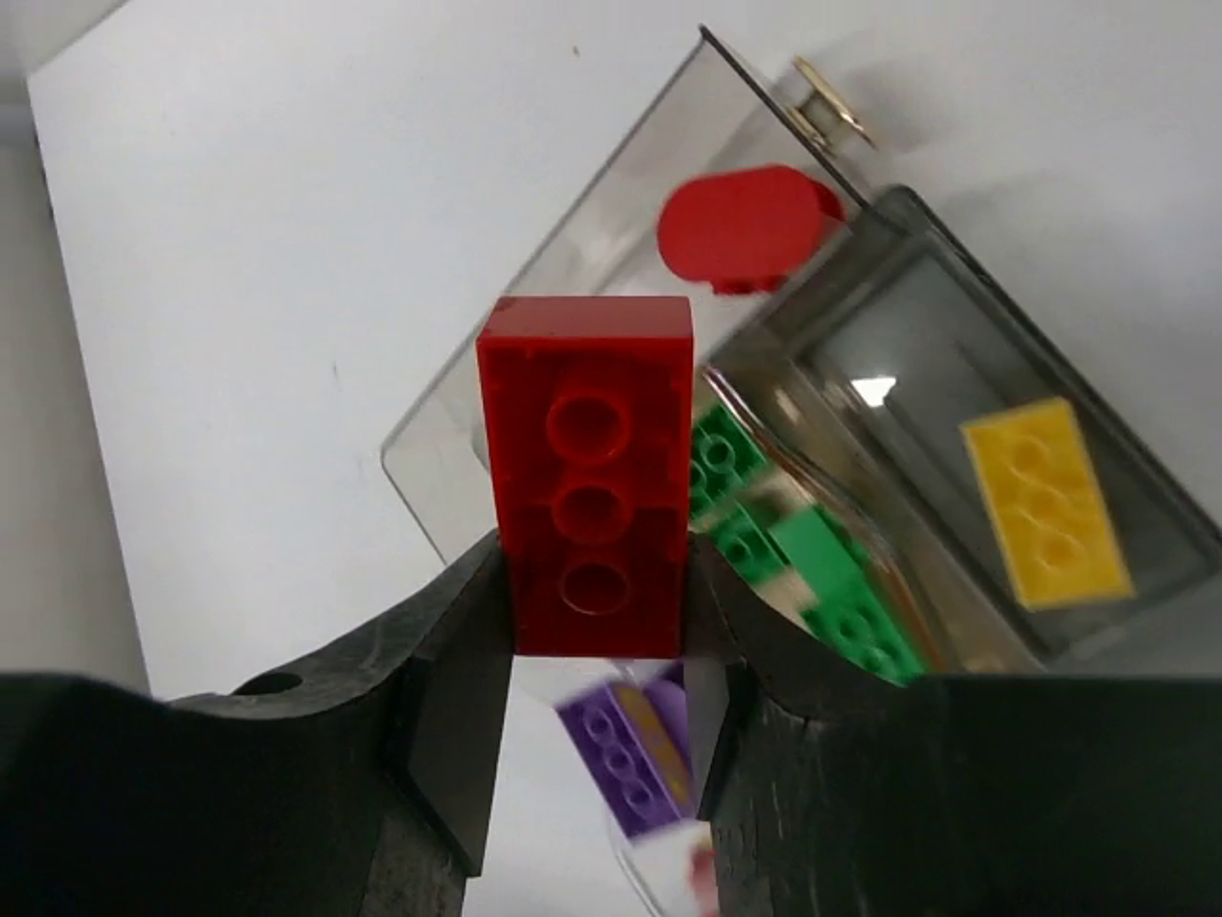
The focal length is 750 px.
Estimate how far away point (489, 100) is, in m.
0.356
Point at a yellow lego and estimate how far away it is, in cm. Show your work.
Position in the image: (1037, 478)
Endpoints: (1016, 409), (1077, 601)
Span in the image = √((1077 - 1016)² + (601 - 409)²) = 201 px
Real span ≈ 6.5 cm
Depth = focal length × real span / span in the image = 750 × 6.5 / 201 = 24.3 cm
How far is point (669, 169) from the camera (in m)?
0.287
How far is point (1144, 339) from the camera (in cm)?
24.0
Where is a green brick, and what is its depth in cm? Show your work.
Position in the image: (739, 539)
Endpoints: (724, 518), (770, 575)
Span in the image = √((770 - 724)² + (575 - 518)²) = 73 px
Real span ≈ 2.8 cm
Depth = focal length × real span / span in the image = 750 × 2.8 / 73 = 28.8 cm
